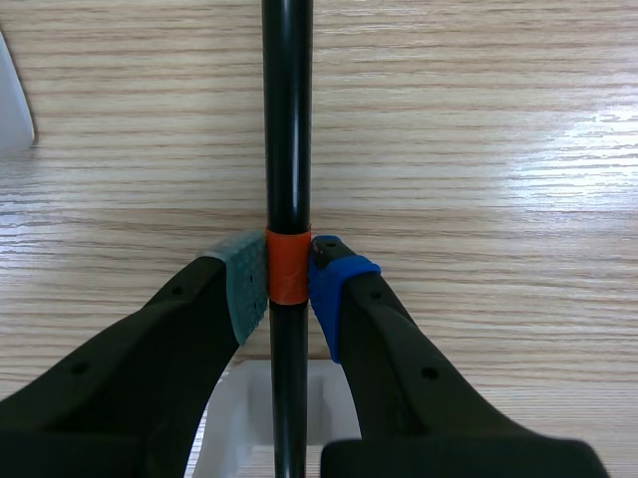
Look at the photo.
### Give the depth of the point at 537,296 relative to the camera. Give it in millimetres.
149 millimetres

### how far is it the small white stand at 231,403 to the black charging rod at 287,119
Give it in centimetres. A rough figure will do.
11 centimetres

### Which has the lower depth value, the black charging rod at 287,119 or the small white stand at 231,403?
the black charging rod

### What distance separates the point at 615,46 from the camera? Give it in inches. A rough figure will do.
4 inches

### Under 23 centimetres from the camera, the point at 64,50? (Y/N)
Y

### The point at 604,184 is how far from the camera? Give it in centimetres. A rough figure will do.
13 centimetres

